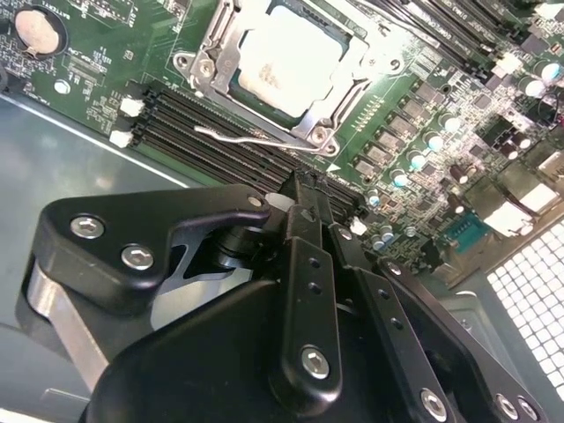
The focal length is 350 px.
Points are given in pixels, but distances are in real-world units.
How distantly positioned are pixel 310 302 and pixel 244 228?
3.7 centimetres

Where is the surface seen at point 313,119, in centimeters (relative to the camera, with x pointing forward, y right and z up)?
(18.9, 1.8, 4.9)

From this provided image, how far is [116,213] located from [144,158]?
0.142 m

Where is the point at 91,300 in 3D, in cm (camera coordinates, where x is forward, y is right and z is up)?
(6.8, -3.7, -1.8)

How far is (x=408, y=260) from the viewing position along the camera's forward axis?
0.255 metres

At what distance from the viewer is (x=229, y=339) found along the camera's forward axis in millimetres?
67

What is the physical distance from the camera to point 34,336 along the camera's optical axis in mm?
77

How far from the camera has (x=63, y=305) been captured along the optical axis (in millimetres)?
68

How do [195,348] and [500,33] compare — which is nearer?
[195,348]

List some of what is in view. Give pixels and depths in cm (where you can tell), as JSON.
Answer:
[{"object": "green motherboard", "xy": [115, 79], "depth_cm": 18.6}, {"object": "thin wire locking lever", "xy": [233, 138]}, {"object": "coin battery", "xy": [40, 30], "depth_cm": 16.8}, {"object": "cpu cover", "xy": [352, 64], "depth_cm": 17.3}]

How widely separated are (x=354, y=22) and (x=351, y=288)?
5.18 inches

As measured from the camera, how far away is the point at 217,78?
0.178 metres

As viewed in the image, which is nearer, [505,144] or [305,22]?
[305,22]

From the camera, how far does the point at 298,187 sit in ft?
0.470

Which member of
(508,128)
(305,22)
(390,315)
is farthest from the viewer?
(508,128)

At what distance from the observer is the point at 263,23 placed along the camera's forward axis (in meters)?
0.162

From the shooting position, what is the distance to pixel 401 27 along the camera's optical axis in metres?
0.167

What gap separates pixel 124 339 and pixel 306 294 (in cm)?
3.8
